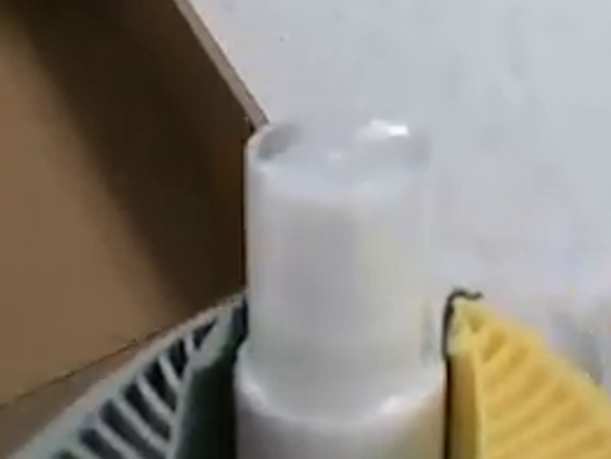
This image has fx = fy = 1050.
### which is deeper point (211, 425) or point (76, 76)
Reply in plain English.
Point (76, 76) is the more distant one.

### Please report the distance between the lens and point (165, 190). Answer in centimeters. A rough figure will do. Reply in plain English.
Its depth is about 30 centimeters.

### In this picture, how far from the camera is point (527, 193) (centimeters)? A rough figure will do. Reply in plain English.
Depth: 32 centimeters.

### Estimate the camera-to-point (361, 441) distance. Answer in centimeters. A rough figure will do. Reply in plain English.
11 centimeters.

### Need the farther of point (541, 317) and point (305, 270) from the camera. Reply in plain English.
Point (541, 317) is the farther one.

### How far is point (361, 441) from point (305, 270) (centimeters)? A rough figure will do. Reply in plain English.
roughly 2 centimeters

